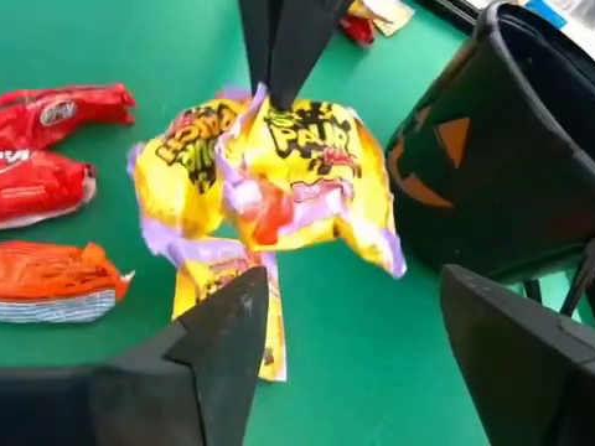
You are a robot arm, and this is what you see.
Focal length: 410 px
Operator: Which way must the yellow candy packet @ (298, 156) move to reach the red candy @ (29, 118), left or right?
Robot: left
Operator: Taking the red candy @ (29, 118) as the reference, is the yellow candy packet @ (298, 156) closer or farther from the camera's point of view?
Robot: closer
